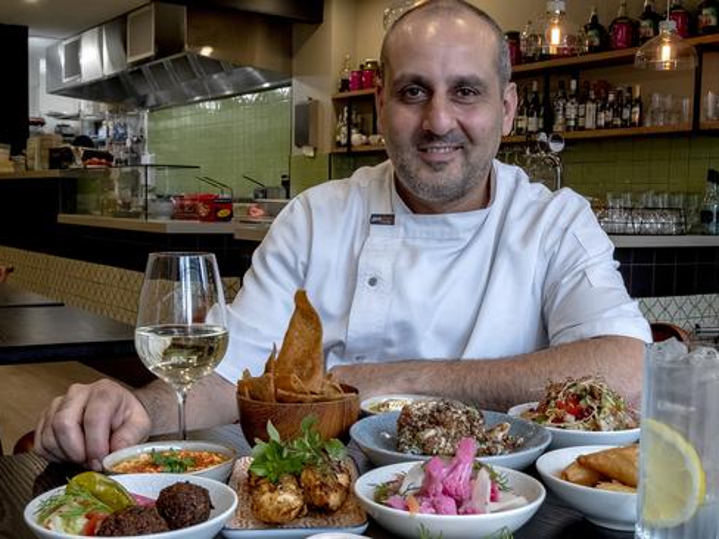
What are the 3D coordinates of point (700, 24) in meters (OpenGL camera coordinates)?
(1.97, 1.42, -5.16)

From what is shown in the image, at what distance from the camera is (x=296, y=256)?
1.92 meters

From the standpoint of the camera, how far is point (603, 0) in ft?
19.8

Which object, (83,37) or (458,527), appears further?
(83,37)

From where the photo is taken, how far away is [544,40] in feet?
15.5

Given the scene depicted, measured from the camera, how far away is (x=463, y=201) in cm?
186

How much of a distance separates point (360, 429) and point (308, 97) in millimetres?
7527

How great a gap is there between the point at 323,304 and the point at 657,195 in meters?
4.04

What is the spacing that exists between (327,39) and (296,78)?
0.55 meters

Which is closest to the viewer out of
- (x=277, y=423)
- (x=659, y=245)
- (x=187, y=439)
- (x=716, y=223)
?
(x=277, y=423)

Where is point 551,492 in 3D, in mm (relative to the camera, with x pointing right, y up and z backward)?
(208, -241, -974)

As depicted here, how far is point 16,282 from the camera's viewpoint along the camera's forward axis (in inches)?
327

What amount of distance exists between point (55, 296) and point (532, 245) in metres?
6.43

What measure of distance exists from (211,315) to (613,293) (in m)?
0.88

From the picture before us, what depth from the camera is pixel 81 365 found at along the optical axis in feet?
21.2

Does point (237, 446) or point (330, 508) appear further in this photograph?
point (237, 446)

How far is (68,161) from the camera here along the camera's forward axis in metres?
7.36

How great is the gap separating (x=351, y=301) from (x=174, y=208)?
13.1 ft

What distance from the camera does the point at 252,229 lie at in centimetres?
493

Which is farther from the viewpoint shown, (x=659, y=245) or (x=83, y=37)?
(x=83, y=37)

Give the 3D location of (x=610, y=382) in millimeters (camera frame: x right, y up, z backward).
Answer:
(411, -185, -1472)

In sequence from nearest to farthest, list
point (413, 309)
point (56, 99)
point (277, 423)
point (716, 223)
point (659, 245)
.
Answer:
point (277, 423) → point (413, 309) → point (659, 245) → point (716, 223) → point (56, 99)

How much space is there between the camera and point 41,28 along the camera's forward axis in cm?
1044
